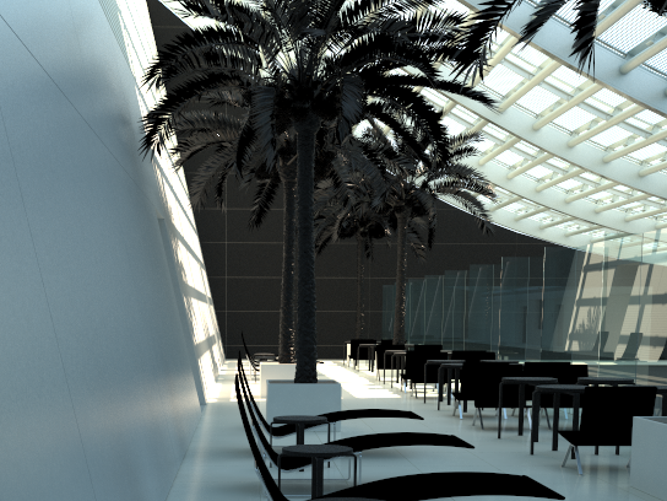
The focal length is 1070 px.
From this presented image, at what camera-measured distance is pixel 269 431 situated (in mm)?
11528

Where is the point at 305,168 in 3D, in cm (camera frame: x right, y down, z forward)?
(-39, -108, 1510)

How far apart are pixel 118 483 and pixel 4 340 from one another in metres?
2.32

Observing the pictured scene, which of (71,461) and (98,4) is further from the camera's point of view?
(98,4)

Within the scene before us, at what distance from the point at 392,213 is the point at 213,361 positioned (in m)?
6.28

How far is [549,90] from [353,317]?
16567mm

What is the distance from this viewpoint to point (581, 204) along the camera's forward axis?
111ft

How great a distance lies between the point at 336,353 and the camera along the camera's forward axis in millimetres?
39636

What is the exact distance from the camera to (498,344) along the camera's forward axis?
73.9 feet

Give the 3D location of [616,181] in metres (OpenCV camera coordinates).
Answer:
(6.92, -1.60, 27.81)

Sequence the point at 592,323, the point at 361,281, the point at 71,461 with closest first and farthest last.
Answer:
the point at 71,461, the point at 592,323, the point at 361,281

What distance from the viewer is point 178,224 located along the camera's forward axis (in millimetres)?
24186

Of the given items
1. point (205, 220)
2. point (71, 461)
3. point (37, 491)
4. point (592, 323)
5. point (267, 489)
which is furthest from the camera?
point (205, 220)

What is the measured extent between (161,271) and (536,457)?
5820mm

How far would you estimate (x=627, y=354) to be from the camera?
1471 centimetres

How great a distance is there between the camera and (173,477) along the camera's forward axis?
386 inches

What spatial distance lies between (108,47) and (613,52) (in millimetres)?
10884

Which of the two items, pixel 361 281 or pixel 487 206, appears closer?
pixel 361 281

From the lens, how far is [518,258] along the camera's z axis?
67.1ft

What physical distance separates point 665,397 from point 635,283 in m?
3.13

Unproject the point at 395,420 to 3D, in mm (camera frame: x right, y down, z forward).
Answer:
(945, 2529, 16040)

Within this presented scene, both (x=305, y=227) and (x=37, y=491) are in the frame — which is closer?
(x=37, y=491)

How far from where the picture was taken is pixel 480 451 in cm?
1237
